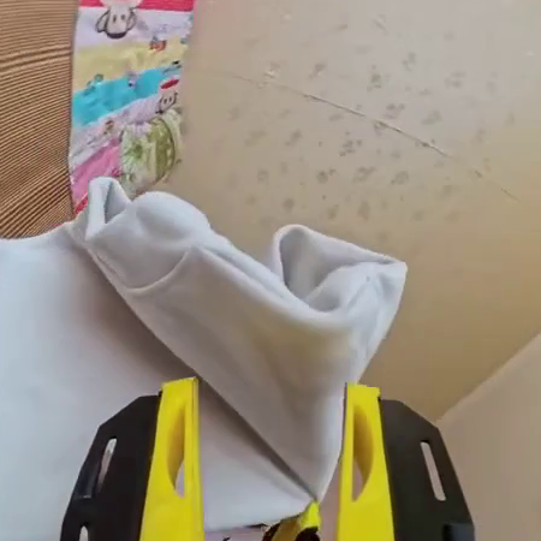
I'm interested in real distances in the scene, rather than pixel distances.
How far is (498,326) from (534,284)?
0.407m

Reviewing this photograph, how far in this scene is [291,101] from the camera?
4.723 feet

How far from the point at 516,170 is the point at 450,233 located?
0.487 meters

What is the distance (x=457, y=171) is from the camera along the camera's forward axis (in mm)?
1497

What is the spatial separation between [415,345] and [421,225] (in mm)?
936

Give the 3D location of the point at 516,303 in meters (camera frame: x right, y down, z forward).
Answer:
(1.569, 0.095, 1.861)

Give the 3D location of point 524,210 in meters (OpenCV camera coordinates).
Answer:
(1.293, -0.413, 1.517)

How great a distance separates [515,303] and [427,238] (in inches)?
31.81

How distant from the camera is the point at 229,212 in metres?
1.792

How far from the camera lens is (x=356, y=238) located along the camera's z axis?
1.800 m

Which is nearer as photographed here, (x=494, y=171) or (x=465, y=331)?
(x=494, y=171)

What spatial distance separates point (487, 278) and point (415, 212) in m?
0.642

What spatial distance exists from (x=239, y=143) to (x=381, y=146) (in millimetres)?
628

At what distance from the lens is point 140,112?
3.856 feet

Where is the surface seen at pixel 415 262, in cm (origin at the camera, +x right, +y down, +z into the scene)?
(80.0, -7.9, 183.0)

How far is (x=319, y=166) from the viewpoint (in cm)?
160.7

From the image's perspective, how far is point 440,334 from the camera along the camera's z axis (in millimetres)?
2116

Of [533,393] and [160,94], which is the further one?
[533,393]

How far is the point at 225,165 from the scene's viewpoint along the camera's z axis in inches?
64.61

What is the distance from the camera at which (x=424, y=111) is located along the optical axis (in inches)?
54.12
